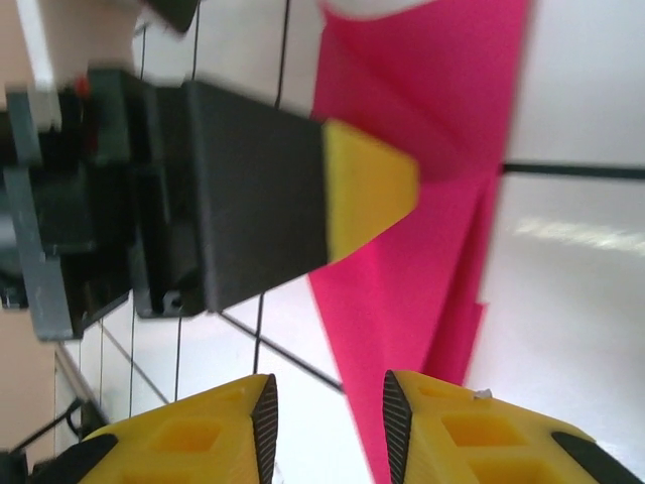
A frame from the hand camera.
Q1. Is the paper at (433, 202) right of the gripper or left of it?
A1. Right.

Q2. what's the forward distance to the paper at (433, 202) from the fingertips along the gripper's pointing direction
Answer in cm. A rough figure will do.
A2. 6 centimeters.

